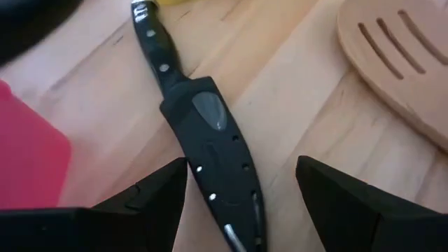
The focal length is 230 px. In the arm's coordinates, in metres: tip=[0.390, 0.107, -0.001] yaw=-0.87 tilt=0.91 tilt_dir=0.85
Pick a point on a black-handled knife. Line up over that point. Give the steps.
Black-handled knife: pixel (209, 151)
Where the gripper would land: (246, 167)
Error right in the picture ≈ -0.017 m
Error up in the picture ≈ 0.006 m
Picture right, in the arm's axes = (cos(yaw), sin(yaw)) = (cos(-0.87), sin(-0.87)) = (0.645, -0.764)
Picture up, in the arm's axes = (-sin(yaw), cos(yaw)) = (0.764, 0.645)
Move = error right * picture right + error up * picture up = -0.017 * (0.645, -0.764) + 0.006 * (0.764, 0.645) = (-0.006, 0.017) m
Target = tip + move = (0.390, 0.107) + (-0.006, 0.017) = (0.384, 0.124) m
Length of the move = sqrt((-0.006)^2 + 0.017^2) = 0.018 m
Lined up before the move (within 0.02 m)? 0.018 < 0.02, so yes
